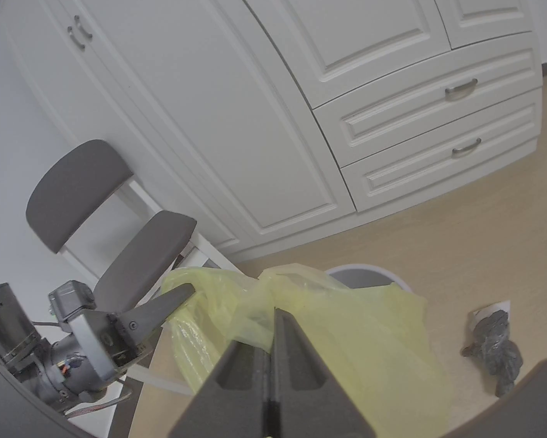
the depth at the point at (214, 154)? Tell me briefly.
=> It's roughly 21.6 inches from the lens.
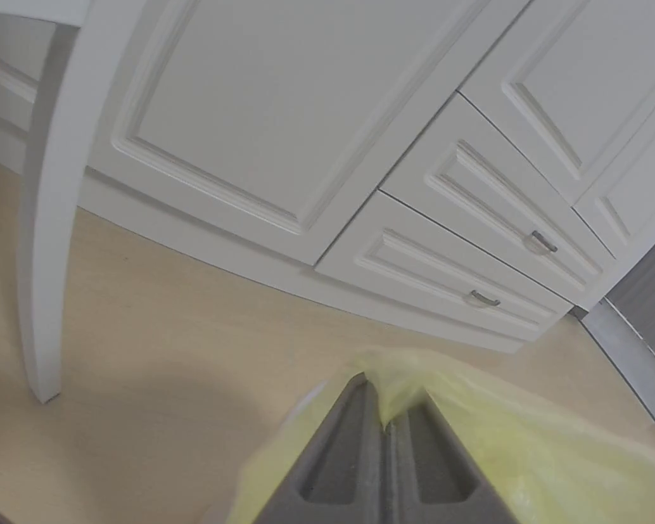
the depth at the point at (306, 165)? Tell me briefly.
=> It's roughly 17.3 inches from the lens.
